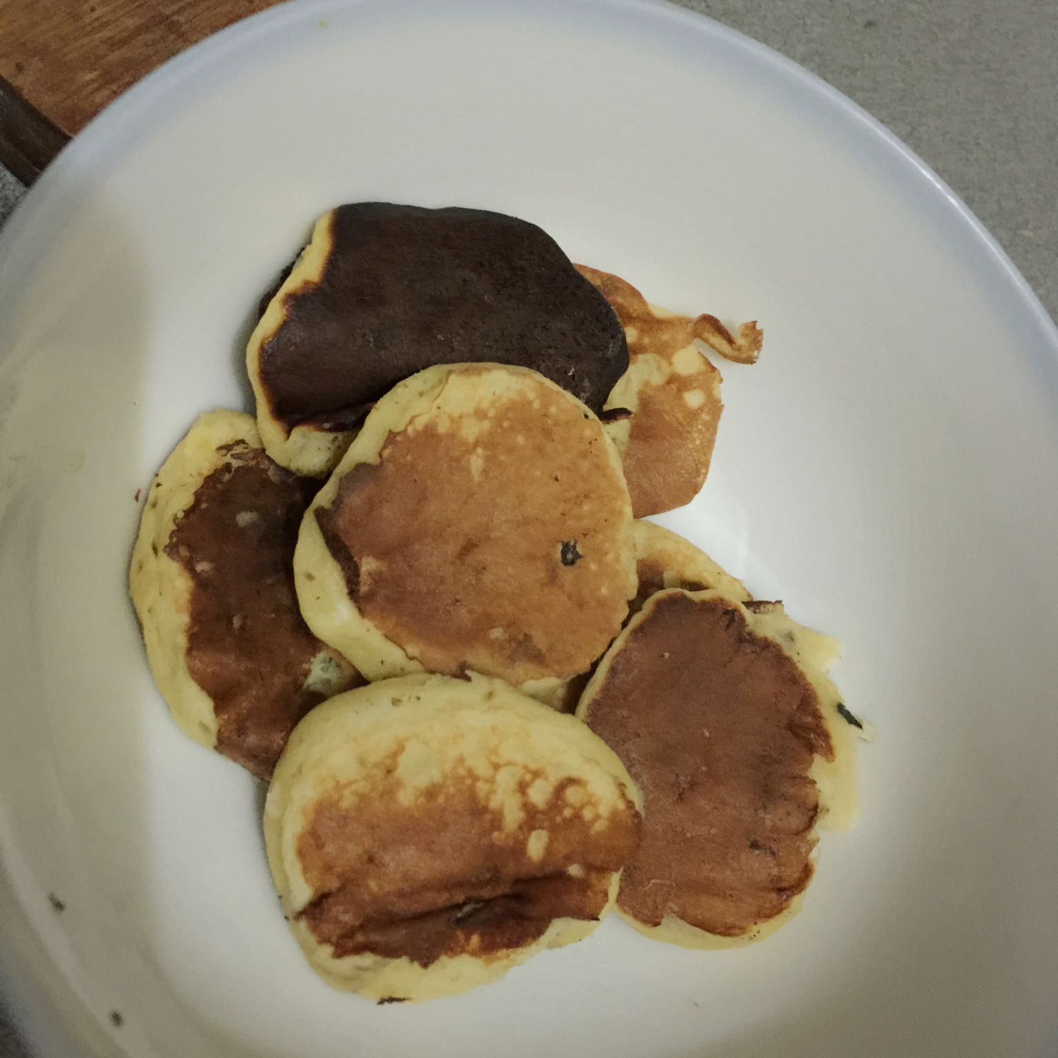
Find the true width of the stack of pancake @ column 485, row 616. Give it in cm. Just the number. Answer: 15.2
Please tell me how long the round pancake @ column 418, row 319 is. Give it in cm. Just the number. Answer: 7.6
How far does the camera sit from the round pancake @ column 418, row 319? Give it in cm. Just the number. Answer: 26.1
distance from camera to the stack of pancake @ column 485, row 616? Give it in cm. Just the number. Answer: 26.6
